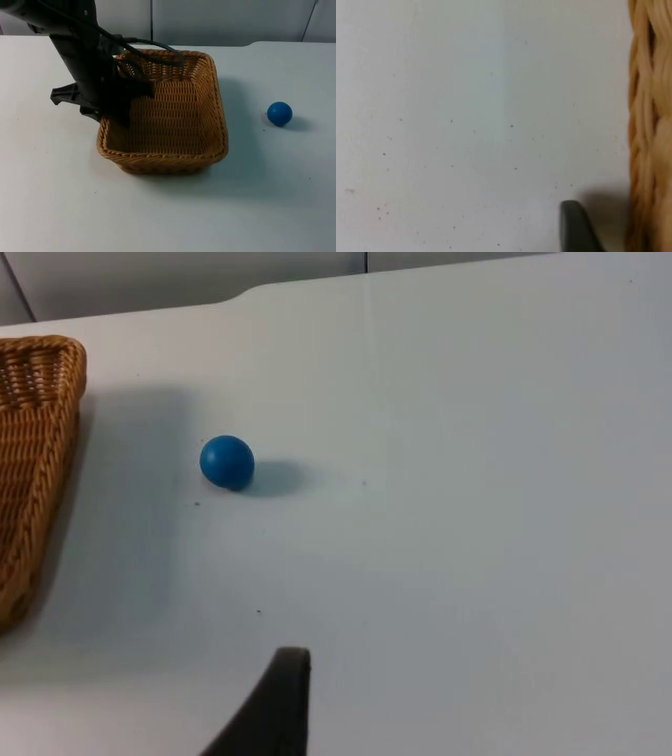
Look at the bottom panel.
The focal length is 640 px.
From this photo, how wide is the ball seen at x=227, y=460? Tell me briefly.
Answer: Probably around 42 mm.
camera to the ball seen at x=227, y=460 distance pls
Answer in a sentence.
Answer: It's about 490 mm away.
